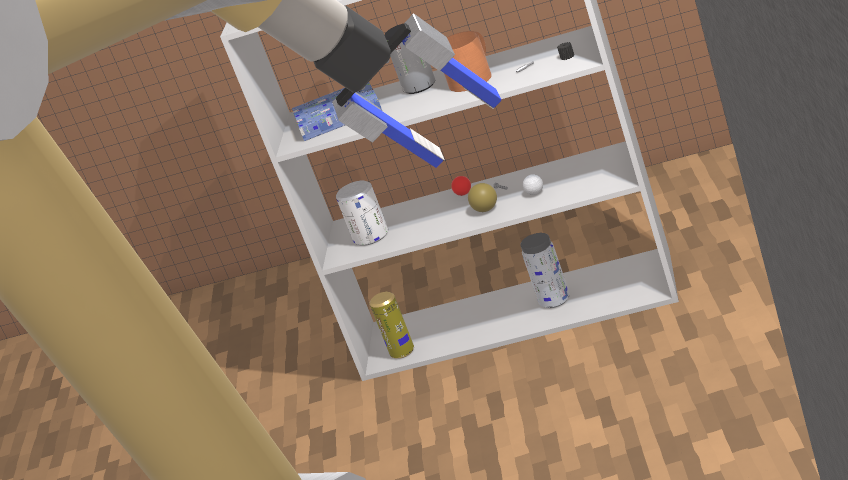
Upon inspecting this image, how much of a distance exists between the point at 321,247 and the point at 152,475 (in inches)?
80.32

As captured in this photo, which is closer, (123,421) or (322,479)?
(123,421)

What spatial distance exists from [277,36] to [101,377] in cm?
49.8

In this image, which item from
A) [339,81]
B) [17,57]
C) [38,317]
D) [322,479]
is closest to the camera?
[17,57]

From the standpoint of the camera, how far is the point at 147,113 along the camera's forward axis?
11.694 ft

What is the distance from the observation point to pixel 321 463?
2.938m

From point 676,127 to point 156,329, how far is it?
267.2 centimetres

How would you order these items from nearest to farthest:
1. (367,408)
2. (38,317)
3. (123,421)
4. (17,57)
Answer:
1. (17,57)
2. (38,317)
3. (123,421)
4. (367,408)

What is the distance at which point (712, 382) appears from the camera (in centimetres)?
276.0

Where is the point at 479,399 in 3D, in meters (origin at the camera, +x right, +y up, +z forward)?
(0.105, -0.303, 2.954)

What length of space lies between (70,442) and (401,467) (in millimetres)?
857

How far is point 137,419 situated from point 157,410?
1.4 centimetres

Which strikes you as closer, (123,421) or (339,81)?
(123,421)

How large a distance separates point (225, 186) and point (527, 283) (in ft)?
2.668

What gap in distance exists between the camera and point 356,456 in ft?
9.583

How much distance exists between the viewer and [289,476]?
1087 millimetres

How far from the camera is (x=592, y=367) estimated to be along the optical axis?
9.594 ft

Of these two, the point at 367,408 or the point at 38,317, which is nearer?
the point at 38,317

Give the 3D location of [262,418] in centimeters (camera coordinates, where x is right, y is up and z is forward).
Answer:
(-32.7, -36.1, 315.0)

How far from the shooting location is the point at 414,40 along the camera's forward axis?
55.73 inches

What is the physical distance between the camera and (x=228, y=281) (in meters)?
3.753

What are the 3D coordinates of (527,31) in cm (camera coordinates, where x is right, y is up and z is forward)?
(22.8, 45.8, 342.4)

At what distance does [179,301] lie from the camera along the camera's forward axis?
374.5 centimetres
